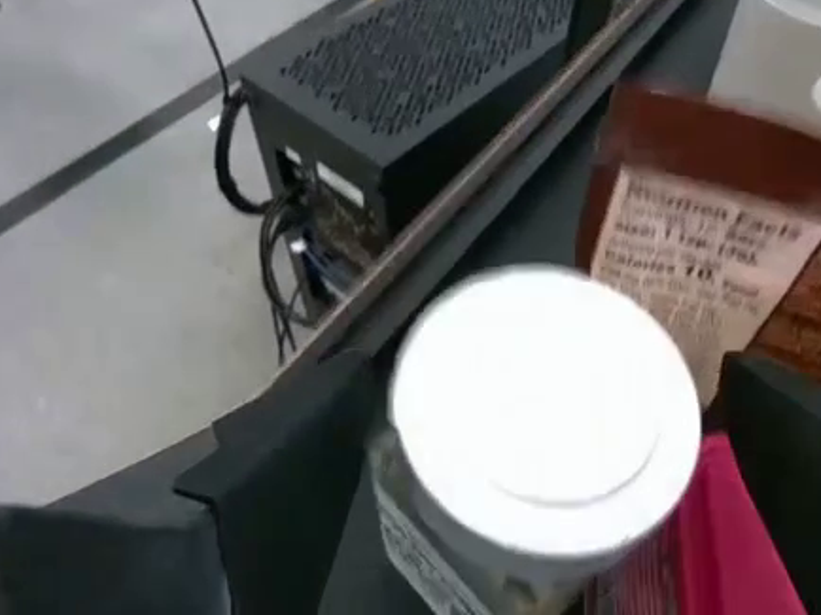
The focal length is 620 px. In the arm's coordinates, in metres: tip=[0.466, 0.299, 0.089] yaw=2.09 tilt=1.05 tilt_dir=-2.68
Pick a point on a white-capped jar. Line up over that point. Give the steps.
White-capped jar: pixel (545, 411)
Where the gripper would land: (546, 387)
Gap right in the picture ≈ -0.004 m
Gap up in the picture ≈ -0.013 m
Picture right, in the arm's axes = (cos(yaw), sin(yaw)) = (cos(2.09), sin(2.09)) = (-0.496, 0.868)
Picture up, in the arm's axes = (-sin(yaw), cos(yaw)) = (-0.868, -0.496)
Move = gap right × picture right + gap up × picture up = -0.004 × (-0.496, 0.868) + (-0.013) × (-0.868, -0.496) = (0.013, 0.003) m
Goal = tip + move = (0.466, 0.299) + (0.013, 0.003) = (0.479, 0.302) m
Distance to move = √(0.013² + 0.003²) = 0.013 m
Lined up to begin with (within 0.02 m)? 0.013 < 0.02, so yes
